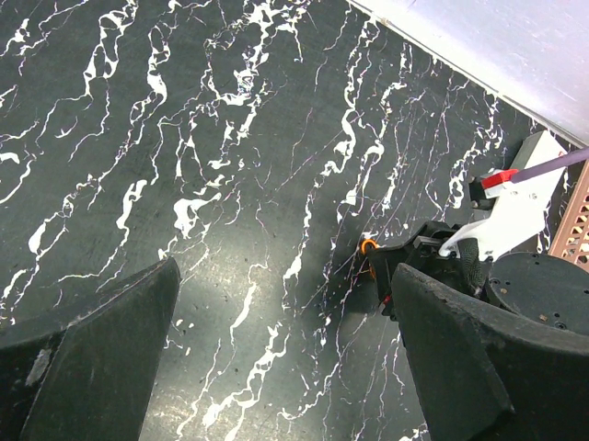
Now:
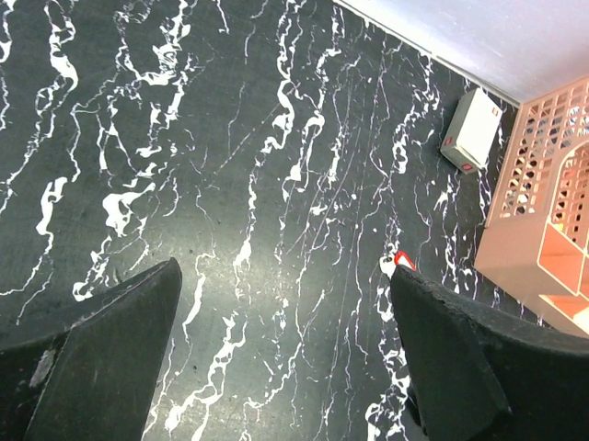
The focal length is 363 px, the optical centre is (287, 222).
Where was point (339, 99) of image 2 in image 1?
[400, 131]
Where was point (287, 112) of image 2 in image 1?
[349, 139]
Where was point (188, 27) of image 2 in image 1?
[266, 55]
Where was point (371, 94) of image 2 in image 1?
[432, 128]
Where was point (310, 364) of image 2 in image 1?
[345, 385]
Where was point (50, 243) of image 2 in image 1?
[125, 237]
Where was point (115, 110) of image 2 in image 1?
[194, 125]
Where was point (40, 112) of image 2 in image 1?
[132, 122]
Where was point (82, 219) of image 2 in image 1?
[155, 218]
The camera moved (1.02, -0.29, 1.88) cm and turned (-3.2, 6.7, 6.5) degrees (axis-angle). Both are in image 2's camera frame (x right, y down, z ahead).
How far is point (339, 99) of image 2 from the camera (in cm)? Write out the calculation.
Match in image 1: (400, 131)
Lens distortion: small
With the camera's turn undone = (400, 131) rotated by (3.2, -6.7, -6.5) degrees = (344, 102)
Parallax in x = 344 − 339 = 5 px, too small to triangulate
Depth ≈ 45.2 cm
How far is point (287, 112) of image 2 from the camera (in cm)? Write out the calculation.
Match in image 1: (349, 139)
Lens distortion: small
With the camera's turn undone = (349, 139) rotated by (3.2, -6.7, -6.5) degrees = (296, 114)
Parallax in x = 296 − 287 = 9 px, too small to triangulate
Depth ≈ 41.8 cm
